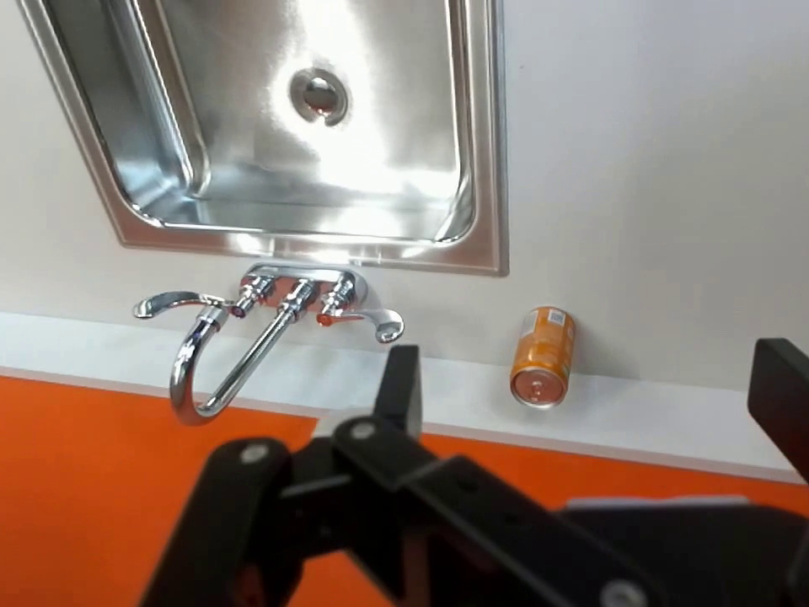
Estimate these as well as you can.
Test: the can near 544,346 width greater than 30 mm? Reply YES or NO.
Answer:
YES
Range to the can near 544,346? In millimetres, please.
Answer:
622 mm
